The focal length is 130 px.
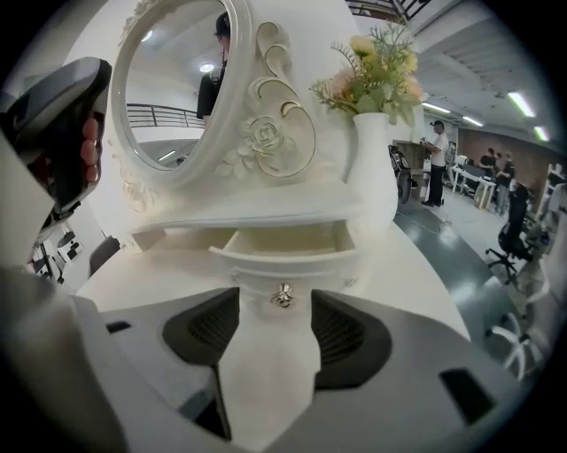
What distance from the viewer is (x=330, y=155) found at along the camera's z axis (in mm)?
222

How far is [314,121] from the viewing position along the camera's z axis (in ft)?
0.614

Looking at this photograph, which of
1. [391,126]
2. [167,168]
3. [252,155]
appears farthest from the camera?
[167,168]

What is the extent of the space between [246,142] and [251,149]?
0.016 metres

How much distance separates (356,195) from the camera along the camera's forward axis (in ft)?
0.528

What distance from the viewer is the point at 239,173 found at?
0.260 metres

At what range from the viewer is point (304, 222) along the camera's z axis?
0.467 feet

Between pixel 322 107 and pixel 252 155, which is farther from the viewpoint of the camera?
pixel 252 155

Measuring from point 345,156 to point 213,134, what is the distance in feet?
0.837

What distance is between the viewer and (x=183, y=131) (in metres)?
3.548

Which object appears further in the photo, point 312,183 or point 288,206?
point 312,183

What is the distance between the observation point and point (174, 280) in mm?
213

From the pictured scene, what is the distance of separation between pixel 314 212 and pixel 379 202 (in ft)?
0.466

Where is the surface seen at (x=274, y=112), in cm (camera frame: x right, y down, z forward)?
(-1.2, -19.3, 18.9)

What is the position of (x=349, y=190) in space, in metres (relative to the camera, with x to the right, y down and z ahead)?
(0.100, -0.052, 0.181)

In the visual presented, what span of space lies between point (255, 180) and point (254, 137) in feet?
0.272

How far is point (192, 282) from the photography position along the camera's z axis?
0.206m

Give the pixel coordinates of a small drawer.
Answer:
(286, 248)
